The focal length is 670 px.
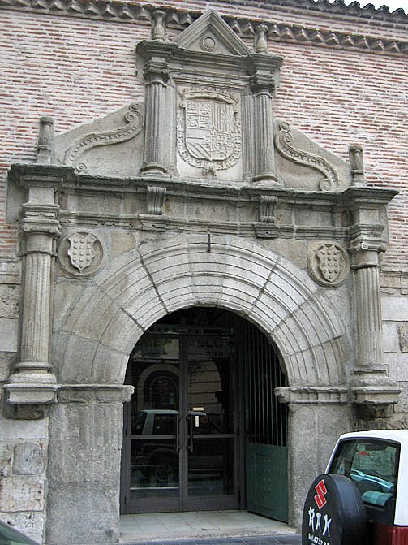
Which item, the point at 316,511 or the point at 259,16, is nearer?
the point at 316,511

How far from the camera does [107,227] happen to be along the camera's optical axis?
25.4 feet

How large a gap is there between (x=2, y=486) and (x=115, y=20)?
5597 millimetres

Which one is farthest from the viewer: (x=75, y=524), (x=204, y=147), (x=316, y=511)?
(x=204, y=147)

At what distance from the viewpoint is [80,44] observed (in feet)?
26.9

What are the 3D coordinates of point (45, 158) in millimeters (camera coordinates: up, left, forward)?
(1272, 1771, 7539)

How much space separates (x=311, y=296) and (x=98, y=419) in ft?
9.52

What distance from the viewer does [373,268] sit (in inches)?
324

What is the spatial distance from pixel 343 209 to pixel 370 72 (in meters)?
2.10

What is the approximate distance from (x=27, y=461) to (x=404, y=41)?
7261 millimetres

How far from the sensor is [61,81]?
803cm

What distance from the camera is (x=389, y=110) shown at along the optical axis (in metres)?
9.09

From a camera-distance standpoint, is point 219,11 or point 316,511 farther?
point 219,11

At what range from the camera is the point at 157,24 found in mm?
8359

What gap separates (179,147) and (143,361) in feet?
9.66

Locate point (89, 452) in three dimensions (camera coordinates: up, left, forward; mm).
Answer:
(-1915, 1216, 7160)

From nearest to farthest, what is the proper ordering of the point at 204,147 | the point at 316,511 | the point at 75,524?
the point at 316,511, the point at 75,524, the point at 204,147

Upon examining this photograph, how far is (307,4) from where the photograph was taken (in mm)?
8977

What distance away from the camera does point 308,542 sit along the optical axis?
15.2ft

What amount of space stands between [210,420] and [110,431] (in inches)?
95.0

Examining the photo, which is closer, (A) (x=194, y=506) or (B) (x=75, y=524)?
(B) (x=75, y=524)

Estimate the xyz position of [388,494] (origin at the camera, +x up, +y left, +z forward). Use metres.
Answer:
(-1.37, -1.14, 4.16)

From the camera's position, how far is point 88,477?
7105mm
